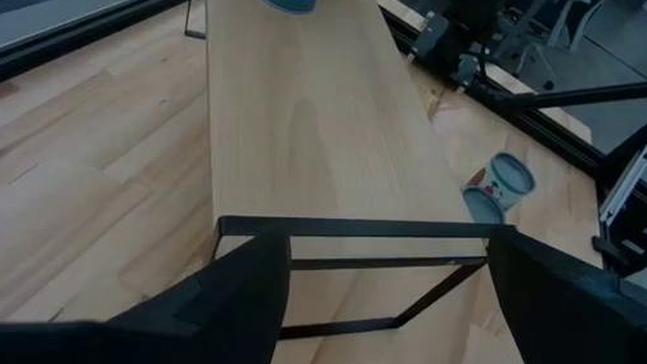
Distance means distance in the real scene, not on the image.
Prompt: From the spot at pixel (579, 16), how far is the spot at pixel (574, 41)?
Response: 205 mm

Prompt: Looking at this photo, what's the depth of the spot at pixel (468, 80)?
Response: 721 mm

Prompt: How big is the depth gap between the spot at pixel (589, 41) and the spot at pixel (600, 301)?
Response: 3381 mm

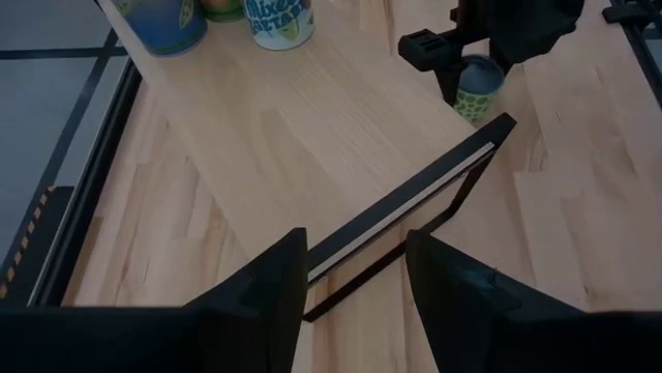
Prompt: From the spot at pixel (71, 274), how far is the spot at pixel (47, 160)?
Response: 1507 mm

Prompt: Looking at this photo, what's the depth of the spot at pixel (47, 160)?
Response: 1503 mm

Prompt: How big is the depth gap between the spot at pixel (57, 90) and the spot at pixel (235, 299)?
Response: 1623 mm

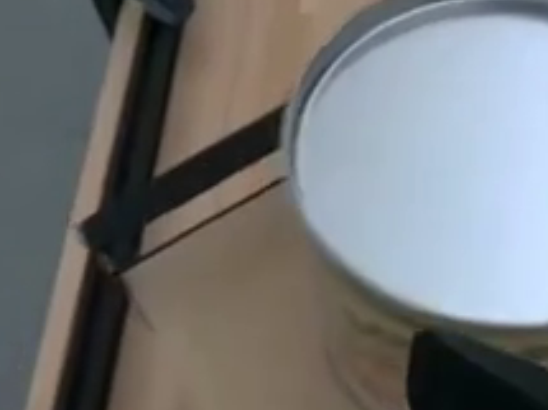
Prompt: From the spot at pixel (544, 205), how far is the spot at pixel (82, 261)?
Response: 289 mm

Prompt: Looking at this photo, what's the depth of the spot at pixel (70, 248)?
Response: 409 mm

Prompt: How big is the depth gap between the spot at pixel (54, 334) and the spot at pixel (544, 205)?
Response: 243 mm

